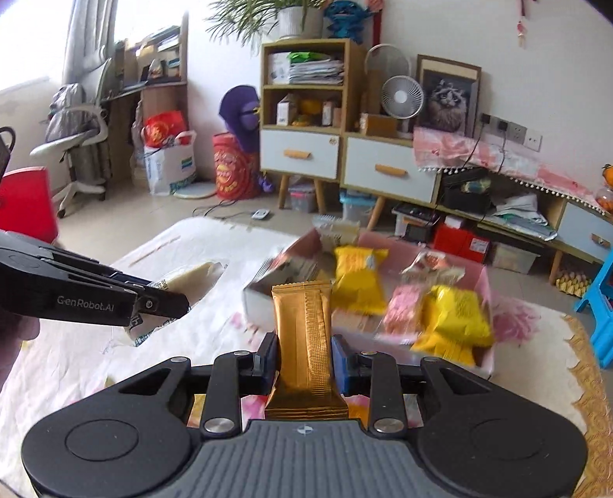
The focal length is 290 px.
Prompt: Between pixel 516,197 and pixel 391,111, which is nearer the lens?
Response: pixel 516,197

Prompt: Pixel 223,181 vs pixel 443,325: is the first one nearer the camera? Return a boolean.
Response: False

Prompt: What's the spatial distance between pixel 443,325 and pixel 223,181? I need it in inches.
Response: 56.1

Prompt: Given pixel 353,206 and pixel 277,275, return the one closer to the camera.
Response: pixel 277,275

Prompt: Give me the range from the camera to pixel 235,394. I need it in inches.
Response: 2.7

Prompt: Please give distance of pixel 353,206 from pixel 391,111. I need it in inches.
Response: 17.5

